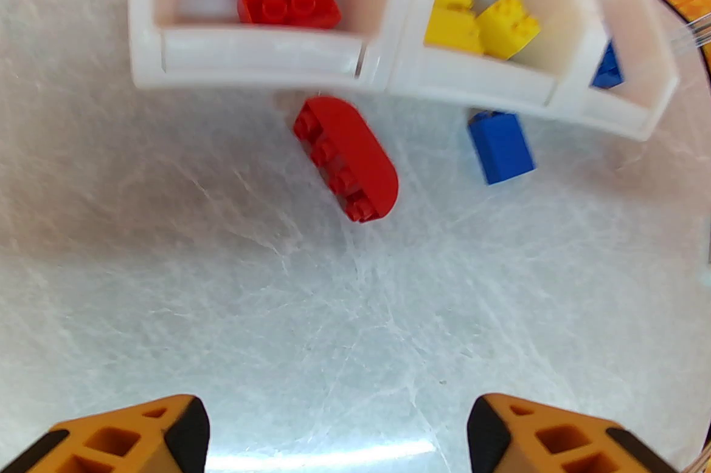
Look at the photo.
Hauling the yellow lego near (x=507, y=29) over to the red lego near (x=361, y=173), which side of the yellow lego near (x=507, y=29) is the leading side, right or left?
left

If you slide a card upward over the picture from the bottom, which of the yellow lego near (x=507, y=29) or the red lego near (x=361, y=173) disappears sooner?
the red lego

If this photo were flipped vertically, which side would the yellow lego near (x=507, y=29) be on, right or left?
right

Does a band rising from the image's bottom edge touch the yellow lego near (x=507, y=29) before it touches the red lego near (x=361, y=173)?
no

